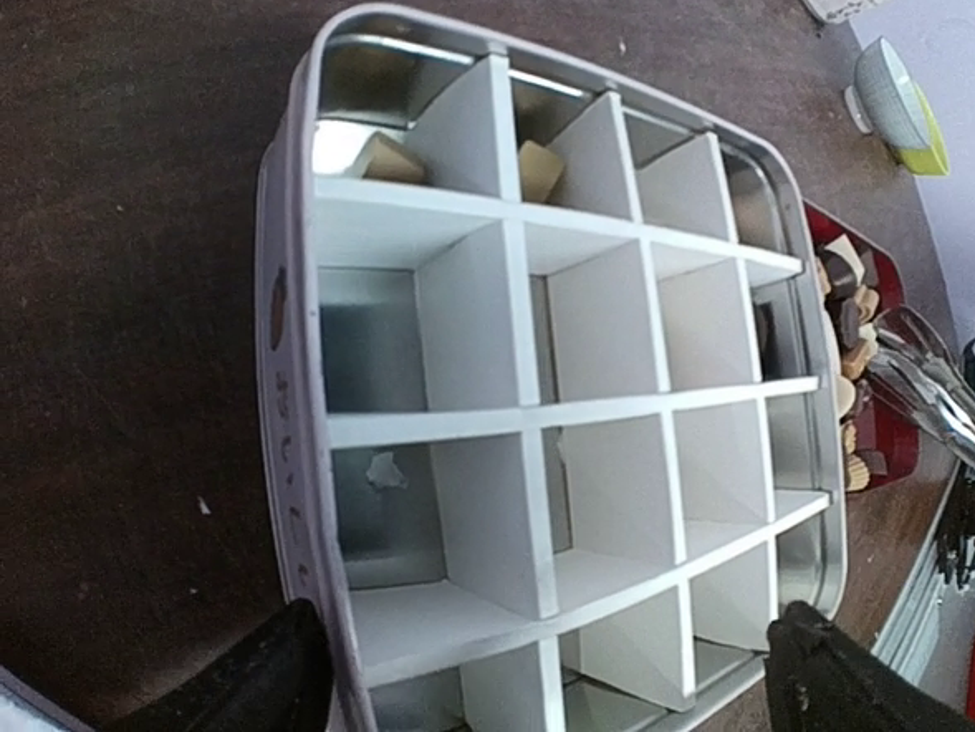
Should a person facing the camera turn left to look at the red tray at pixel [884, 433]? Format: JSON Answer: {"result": "yes"}
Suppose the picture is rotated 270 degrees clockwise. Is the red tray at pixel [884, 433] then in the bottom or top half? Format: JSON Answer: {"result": "top"}
